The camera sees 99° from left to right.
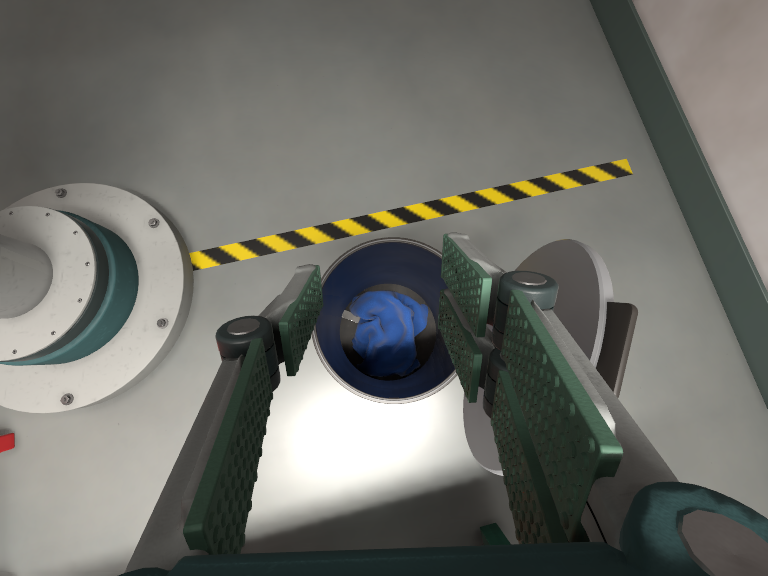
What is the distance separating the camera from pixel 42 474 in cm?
75.5

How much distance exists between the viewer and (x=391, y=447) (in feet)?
2.550

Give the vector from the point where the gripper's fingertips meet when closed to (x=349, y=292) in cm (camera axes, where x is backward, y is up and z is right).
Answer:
(-55.3, -0.3, -7.5)

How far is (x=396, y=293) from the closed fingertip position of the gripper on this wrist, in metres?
0.629

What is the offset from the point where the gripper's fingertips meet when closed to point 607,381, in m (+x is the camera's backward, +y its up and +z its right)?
(-0.042, -0.055, 0.148)

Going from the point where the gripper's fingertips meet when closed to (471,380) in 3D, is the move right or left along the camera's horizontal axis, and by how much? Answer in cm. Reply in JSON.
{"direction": "right", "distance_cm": 3.9}

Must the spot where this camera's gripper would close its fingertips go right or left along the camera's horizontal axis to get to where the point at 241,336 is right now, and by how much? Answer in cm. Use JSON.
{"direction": "left", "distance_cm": 5.0}

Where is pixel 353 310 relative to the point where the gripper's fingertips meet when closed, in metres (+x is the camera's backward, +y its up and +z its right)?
(-0.607, -0.047, -0.071)

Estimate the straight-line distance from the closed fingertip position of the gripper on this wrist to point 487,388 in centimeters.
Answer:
6.8

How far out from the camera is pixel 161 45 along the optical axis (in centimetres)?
98.2

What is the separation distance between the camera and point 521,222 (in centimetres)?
89.1

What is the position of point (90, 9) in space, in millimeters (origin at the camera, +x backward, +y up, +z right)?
(-1003, 845, -890)

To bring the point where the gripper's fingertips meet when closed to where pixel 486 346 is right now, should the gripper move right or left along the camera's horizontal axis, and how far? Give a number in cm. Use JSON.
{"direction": "right", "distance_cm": 4.6}

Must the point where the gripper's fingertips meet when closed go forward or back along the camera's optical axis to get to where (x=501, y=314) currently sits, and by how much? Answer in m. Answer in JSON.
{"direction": "back", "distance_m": 0.054}

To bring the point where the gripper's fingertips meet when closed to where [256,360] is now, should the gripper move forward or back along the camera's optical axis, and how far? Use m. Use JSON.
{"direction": "back", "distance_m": 0.067}

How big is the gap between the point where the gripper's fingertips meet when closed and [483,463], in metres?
0.244

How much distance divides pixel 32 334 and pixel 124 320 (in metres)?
0.149

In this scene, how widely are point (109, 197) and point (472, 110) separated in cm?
100.0

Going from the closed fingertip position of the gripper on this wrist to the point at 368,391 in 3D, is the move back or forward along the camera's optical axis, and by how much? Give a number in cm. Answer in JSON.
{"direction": "forward", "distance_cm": 32.9}

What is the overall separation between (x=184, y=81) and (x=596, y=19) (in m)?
1.261
